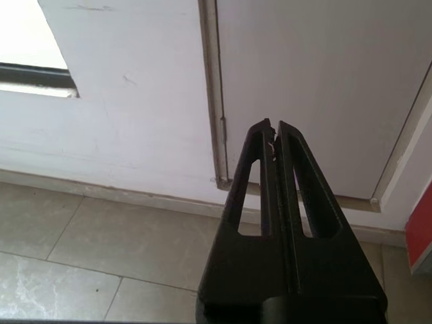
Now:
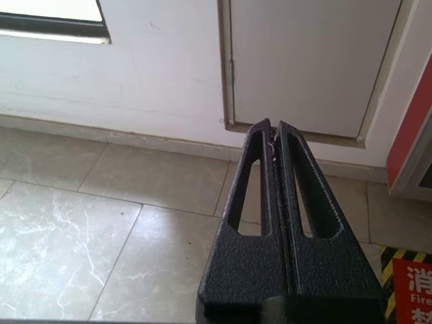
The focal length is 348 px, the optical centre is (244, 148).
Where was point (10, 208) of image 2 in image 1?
out of view
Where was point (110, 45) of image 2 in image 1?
[78, 99]
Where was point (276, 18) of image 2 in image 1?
[276, 73]
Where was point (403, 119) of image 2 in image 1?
[428, 186]
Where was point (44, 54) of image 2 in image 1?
[2, 105]
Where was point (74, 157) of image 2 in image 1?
[45, 215]
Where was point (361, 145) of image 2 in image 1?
[376, 208]
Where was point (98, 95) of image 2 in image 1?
[69, 148]
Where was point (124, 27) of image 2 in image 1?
[92, 81]
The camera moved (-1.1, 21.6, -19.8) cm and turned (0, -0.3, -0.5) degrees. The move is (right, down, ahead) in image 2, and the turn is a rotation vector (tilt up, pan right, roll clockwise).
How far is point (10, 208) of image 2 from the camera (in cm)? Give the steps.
Same point in image 1: out of view, so can't triangulate
Depth by eye ≈ 137.0 cm
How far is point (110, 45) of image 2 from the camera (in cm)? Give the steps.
Same point in image 1: (78, 99)
Lens distortion: small
Without the rotation = (78, 99) rotated by (0, 0.3, 0.5) degrees = (81, 98)
Disparity in y = 98 - 45 = 53 px
Pixels from centre = 98 - 148 = -50 px
Depth = (focal length * move down - pixels from centre * move ahead) / disparity = (348 * 21.6 - (-50) * (-19.8)) / 53 = (7516.8 - 990) / 53 = 6526.8 / 53 = 123.1 cm
